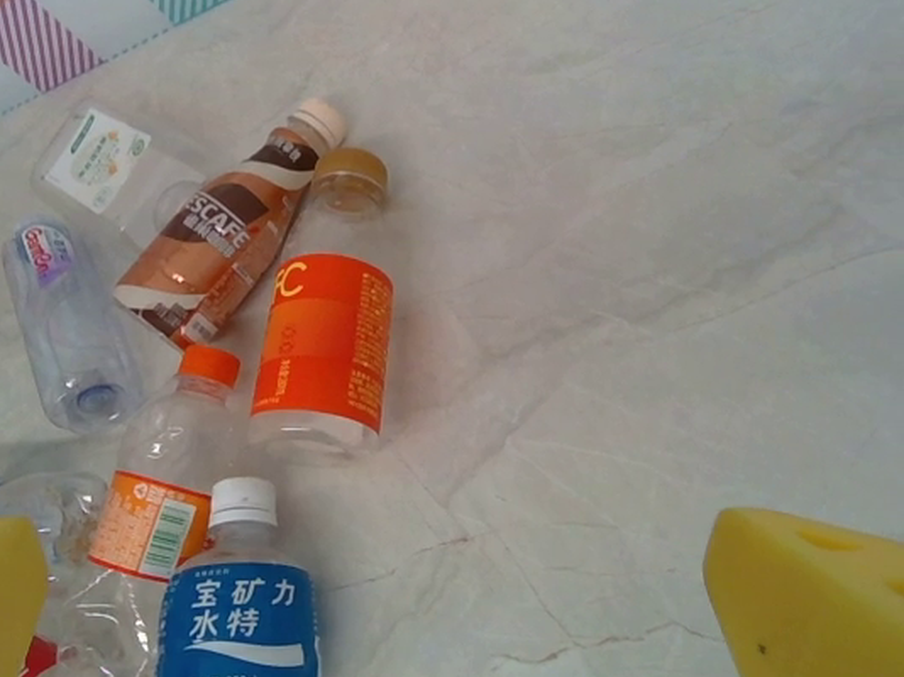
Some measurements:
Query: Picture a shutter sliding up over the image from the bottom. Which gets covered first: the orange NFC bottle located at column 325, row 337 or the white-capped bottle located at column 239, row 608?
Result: the white-capped bottle
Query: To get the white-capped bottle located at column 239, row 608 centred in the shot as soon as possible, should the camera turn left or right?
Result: left
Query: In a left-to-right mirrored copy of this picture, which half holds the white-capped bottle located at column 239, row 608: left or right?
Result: right
